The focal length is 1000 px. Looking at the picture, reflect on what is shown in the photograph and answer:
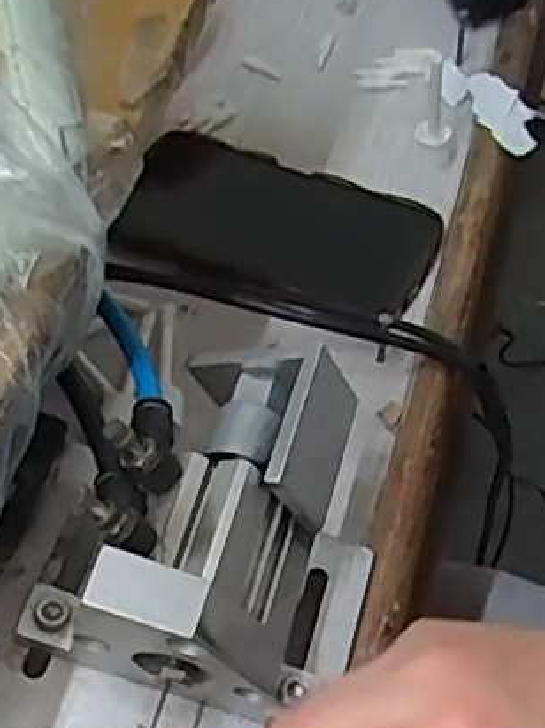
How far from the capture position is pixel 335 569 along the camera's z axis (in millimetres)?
399

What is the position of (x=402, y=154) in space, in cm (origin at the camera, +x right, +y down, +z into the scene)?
(7.1, -11.1, 55.7)

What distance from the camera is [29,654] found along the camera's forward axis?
352 millimetres

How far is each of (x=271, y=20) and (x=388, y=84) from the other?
87 mm

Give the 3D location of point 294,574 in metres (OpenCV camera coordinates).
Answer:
(0.008, 0.077, 0.360)

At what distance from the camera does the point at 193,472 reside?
34.2cm

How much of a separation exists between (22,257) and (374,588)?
19.1cm

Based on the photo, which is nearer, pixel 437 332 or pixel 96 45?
pixel 96 45

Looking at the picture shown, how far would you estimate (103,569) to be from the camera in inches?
11.99

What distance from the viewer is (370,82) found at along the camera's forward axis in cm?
62.0

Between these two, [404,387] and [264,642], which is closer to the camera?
[264,642]

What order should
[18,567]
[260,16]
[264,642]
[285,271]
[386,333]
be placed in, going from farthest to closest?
[260,16]
[285,271]
[386,333]
[18,567]
[264,642]

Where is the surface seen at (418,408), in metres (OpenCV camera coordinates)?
(0.067, 0.021, 0.457)

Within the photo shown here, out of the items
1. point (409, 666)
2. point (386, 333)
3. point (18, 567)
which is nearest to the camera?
point (409, 666)

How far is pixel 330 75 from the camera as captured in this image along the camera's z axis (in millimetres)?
628

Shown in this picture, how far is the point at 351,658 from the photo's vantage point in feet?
1.247

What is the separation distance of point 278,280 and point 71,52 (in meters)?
0.171

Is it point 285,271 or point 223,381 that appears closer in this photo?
point 223,381

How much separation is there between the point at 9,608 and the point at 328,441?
13.2 cm

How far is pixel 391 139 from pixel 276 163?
0.066 meters

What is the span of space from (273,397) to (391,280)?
15.3cm

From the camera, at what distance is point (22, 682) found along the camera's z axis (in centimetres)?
34.7

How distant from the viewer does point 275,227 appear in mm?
529
